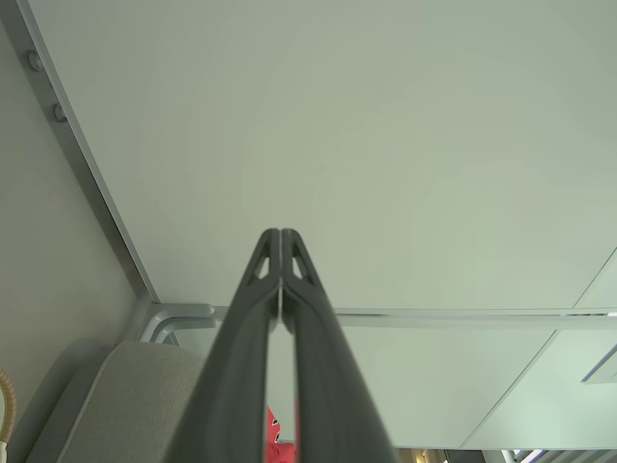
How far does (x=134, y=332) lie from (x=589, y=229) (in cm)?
110.3

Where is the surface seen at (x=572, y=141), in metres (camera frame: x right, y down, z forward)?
(0.439, -0.151, 0.551)

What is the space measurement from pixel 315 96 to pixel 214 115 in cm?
17.7

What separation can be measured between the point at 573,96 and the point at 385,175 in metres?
0.302

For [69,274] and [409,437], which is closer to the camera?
[69,274]

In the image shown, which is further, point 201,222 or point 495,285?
point 495,285

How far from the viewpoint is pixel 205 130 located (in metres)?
0.548

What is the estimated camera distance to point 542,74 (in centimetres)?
48.9

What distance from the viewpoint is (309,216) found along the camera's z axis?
66.9cm

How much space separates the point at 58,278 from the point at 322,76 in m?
0.637

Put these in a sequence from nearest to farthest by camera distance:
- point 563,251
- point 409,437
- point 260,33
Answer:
point 260,33, point 563,251, point 409,437

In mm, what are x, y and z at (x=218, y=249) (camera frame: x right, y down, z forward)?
(-211, 43, 722)

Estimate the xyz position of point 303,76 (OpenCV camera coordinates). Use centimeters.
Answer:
(-0.8, -25.0, 49.8)

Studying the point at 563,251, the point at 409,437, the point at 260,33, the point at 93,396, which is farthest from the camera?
the point at 409,437

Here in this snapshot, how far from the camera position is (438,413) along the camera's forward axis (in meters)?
1.199

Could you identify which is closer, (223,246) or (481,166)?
(481,166)

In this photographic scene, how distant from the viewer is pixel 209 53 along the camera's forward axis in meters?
0.469

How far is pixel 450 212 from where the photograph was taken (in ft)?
2.147

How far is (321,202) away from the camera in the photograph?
0.647 meters

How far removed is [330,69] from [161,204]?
430 millimetres

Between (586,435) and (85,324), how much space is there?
1.752m

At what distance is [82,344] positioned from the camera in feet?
2.102

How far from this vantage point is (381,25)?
0.455m
